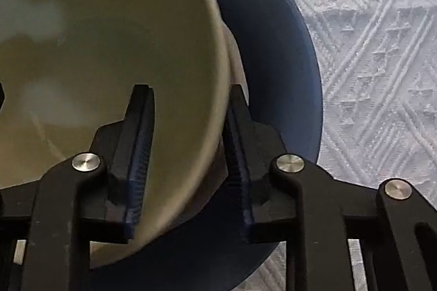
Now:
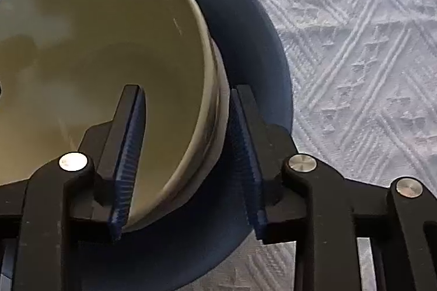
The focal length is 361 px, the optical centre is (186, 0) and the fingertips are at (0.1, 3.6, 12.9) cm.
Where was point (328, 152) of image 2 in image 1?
[347, 148]
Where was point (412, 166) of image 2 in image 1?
[433, 163]
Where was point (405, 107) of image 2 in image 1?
[427, 99]
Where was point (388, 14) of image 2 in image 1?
out of view
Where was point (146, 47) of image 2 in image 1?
[150, 35]
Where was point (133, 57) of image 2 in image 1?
[135, 46]
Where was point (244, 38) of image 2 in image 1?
[260, 22]
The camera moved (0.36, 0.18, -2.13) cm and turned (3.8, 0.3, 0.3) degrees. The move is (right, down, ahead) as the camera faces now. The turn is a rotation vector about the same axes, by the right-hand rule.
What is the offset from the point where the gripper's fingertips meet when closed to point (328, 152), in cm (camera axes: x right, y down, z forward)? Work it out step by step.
Match in image 1: (347, 148)
Lens distortion: significant, but it mostly cancels in the depth
Without the rotation = (347, 148) rotated by (-3.8, -0.3, -0.3) degrees = (350, 176)
Disparity in y = 176 - 152 = 24 px
Pixels from centre = 176 - 0 = 176 px
Depth = (focal length × move down - pixels from centre × move ahead) / disparity = (361 × 0.18 - 176 × (-2.13)) / 24 = (64.98 - (-374.88)) / 24 = 439.86 / 24 = 18.3 cm
Right of the camera ≈ 8.2 cm
Down from the camera ≈ 8.8 cm
Offset = (right, down, depth) - fingertips = (8.2, 8.8, 18.3) - (0.1, 3.6, 12.9) = (8.1, 5.2, 5.4) cm
Between the fingers? no
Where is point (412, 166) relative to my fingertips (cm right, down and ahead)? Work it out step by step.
Match in image 1: (433, 163)
Lens distortion: too large to triangulate
Depth ≈ 17.1 cm
Right of the camera ≈ 13.9 cm
Down from the camera ≈ 10.2 cm
Offset = (right, down, depth) - fingertips = (13.9, 10.2, 17.1) - (0.1, 3.6, 12.9) = (13.8, 6.6, 4.2) cm
Between the fingers? no
